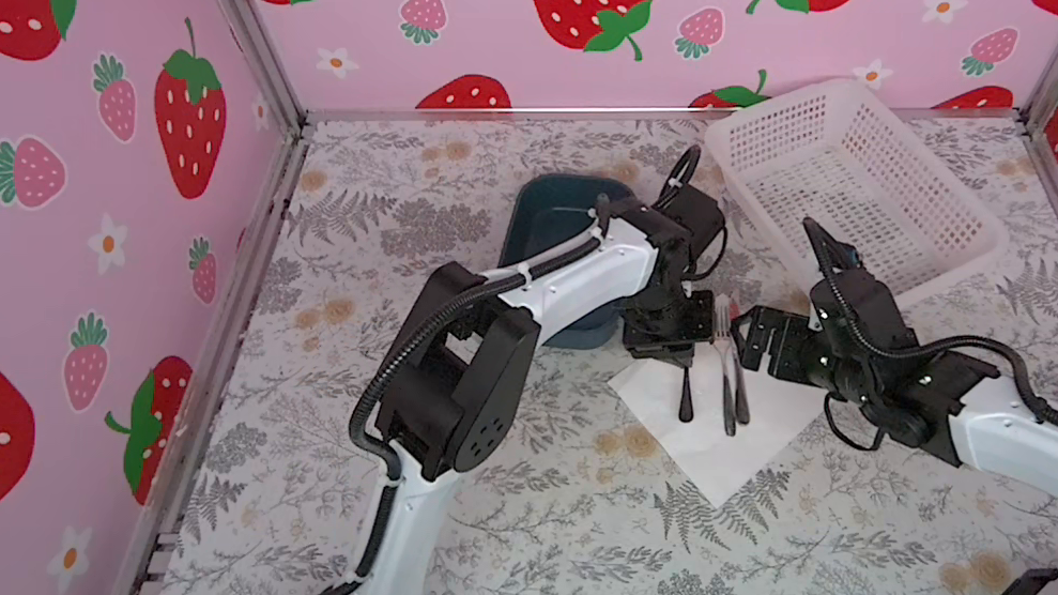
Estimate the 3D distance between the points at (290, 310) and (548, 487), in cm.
42.1
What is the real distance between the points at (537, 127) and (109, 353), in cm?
63.6
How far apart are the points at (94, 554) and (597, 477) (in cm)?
52.4
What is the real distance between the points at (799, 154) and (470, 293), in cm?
71.3
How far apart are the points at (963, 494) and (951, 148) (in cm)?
54.1
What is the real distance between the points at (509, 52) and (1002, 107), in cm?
80.5
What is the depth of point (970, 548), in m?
0.833
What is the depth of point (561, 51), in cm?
118.8
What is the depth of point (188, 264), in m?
1.000
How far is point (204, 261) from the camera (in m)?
1.037
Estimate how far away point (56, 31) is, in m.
0.773
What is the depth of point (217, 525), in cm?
84.7
